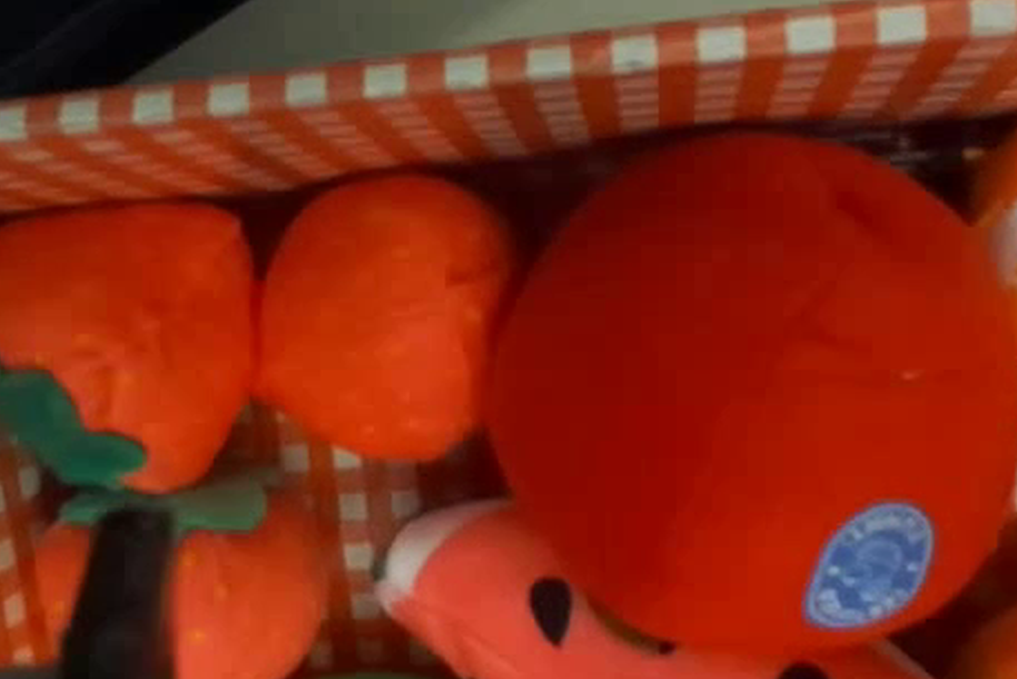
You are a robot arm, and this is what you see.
From this photo, how wide is the small orange toy at (388, 277) in cm? Return JSON.
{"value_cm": 3.8}
Estimate the distance from the camera to the blue sticker at (873, 559). Use cm. Return JSON.
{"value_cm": 22.3}
How far into the scene is the big red-orange plush toy at (755, 421), counting from the camera in cm? Return JSON.
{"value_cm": 22.1}
